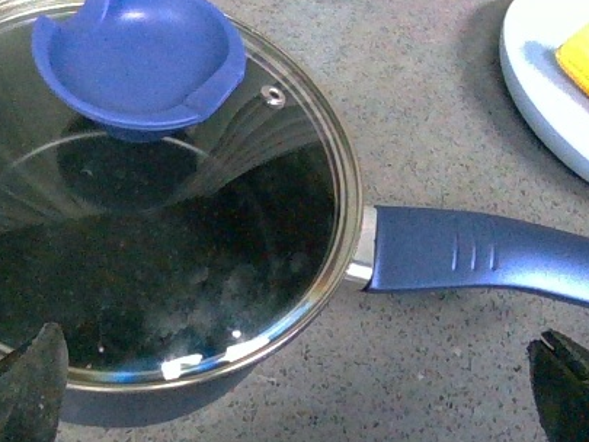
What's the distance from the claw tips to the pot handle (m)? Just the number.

0.135

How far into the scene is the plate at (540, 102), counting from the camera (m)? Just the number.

0.396

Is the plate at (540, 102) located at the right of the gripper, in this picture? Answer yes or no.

yes

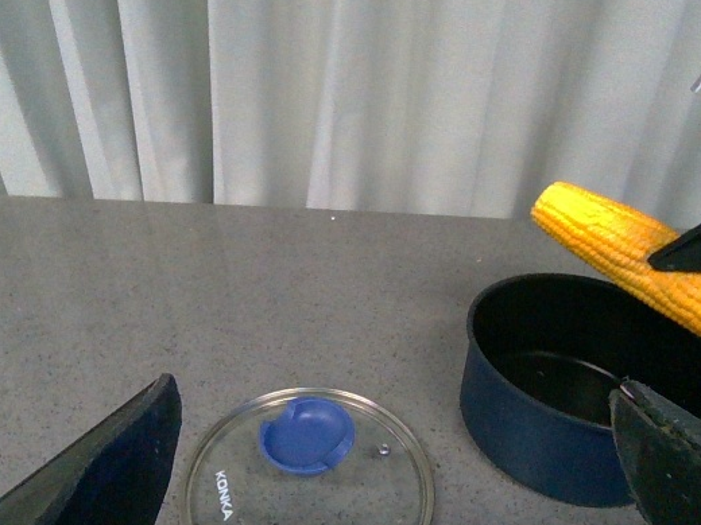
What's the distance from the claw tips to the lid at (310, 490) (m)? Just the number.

0.281

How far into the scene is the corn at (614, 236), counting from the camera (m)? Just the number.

0.344

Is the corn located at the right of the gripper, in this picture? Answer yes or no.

yes

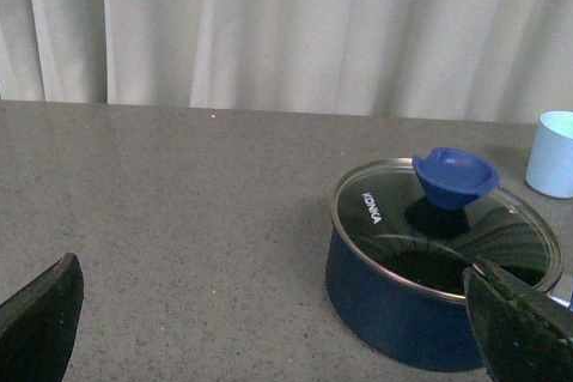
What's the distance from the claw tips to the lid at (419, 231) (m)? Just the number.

0.290

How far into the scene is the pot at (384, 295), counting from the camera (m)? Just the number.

0.330

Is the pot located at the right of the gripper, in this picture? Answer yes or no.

yes

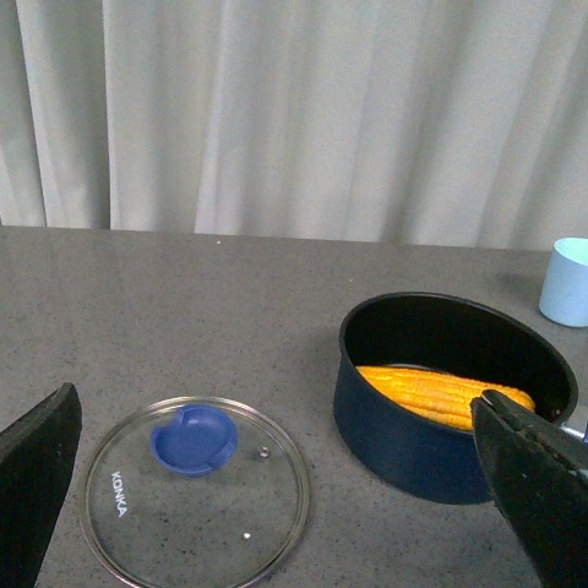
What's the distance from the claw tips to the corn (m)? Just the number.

0.312

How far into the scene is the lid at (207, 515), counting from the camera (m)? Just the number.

0.338

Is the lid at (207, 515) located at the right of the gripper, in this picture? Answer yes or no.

no

